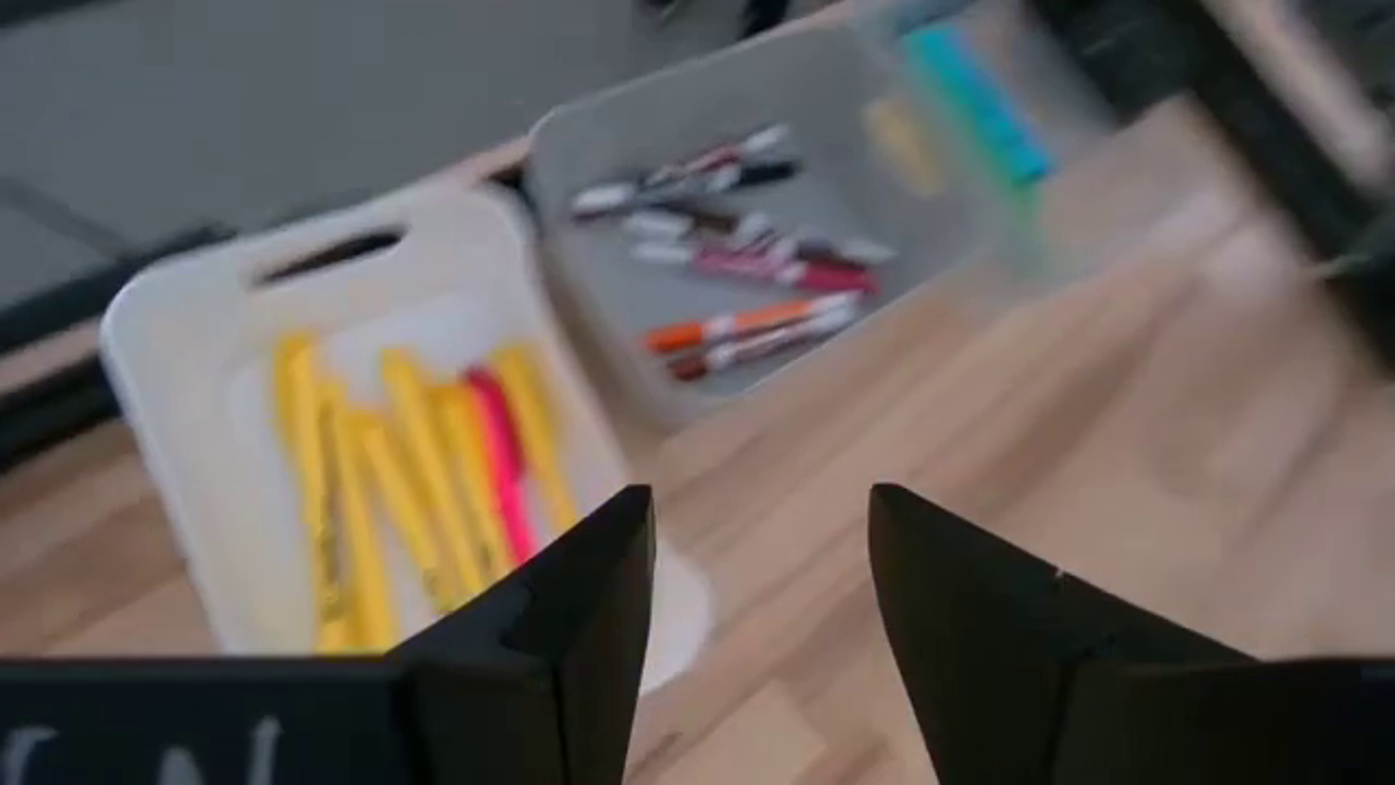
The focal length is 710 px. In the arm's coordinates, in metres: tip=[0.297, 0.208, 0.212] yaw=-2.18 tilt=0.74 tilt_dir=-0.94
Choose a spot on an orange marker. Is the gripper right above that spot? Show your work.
Orange marker: at (681, 336)
Going straight down, the gripper lands at: (585, 607)
Gap right in the picture ≈ 0.038 m
Gap up in the picture ≈ 0.128 m
Picture right, in the arm's axes = (cos(yaw), sin(yaw)) = (cos(-2.18), sin(-2.18)) = (-0.572, -0.820)
Picture up, in the arm's axes = (-sin(yaw), cos(yaw)) = (0.820, -0.572)
Move = gap right · picture right + gap up · picture up = 0.038 · (-0.572, -0.820) + 0.128 · (0.820, -0.572) = (0.083, -0.104) m
Target = tip + move = (0.297, 0.208) + (0.083, -0.104) = (0.380, 0.104) m
Length of the move = √(0.083² + (-0.104)²) = 0.133 m
Lined up (within 0.02 m)? 0.133 ≥ 0.02, so no
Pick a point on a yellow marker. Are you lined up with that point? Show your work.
Yellow marker: at (408, 393)
Going straight down, the gripper lands at: (585, 607)
Gap right in the picture ≈ -0.083 m
Gap up in the picture ≈ 0.085 m
Picture right, in the arm's axes = (cos(yaw), sin(yaw)) = (cos(-2.18), sin(-2.18)) = (-0.572, -0.820)
Picture up, in the arm's axes = (-sin(yaw), cos(yaw)) = (0.820, -0.572)
Move = gap right · picture right + gap up · picture up = -0.083 · (-0.572, -0.820) + 0.085 · (0.820, -0.572) = (0.117, 0.019) m
Target = tip + move = (0.297, 0.208) + (0.117, 0.019) = (0.414, 0.227) m
Length of the move = √(0.117² + 0.019²) = 0.119 m
Lined up (within 0.02 m)? 0.119 ≥ 0.02, so no
